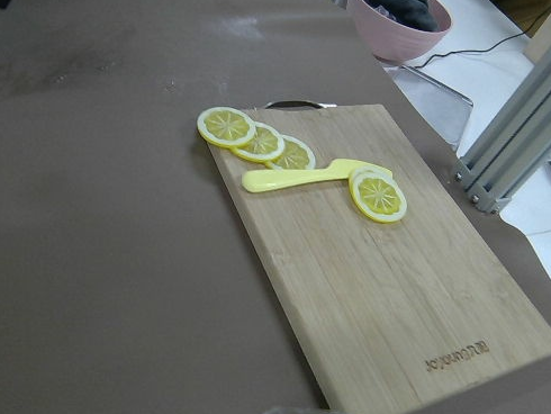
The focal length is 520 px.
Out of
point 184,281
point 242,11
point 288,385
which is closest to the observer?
point 288,385

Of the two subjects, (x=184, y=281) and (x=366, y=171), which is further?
(x=366, y=171)

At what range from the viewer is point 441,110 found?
0.83 m

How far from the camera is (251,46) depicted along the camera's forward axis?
66.8cm

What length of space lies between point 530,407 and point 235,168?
1.071ft

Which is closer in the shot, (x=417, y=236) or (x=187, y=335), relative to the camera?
(x=187, y=335)

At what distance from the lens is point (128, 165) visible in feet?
1.55

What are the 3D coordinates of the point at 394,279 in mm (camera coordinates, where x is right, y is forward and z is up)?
(104, 459, -64)

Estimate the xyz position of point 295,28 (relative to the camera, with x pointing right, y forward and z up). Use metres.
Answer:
(0.028, 0.733, 0.251)

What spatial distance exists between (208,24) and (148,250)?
370mm

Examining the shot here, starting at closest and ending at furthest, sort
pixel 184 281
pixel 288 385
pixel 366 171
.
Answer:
pixel 288 385 → pixel 184 281 → pixel 366 171

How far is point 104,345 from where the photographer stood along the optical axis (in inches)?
14.10

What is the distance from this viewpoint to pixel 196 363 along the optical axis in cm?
37.0

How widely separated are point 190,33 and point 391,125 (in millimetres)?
272

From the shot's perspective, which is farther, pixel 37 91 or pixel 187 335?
pixel 37 91

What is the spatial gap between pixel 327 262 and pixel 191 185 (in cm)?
14.4

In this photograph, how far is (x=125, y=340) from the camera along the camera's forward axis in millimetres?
366

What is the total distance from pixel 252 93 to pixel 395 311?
30.1 cm

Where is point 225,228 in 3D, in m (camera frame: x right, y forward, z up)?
(-0.044, 0.460, -0.019)

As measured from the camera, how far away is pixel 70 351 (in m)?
0.35

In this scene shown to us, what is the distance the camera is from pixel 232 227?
46.3 cm

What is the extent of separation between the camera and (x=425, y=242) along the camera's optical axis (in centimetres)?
50.1

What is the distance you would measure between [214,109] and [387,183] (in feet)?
0.62
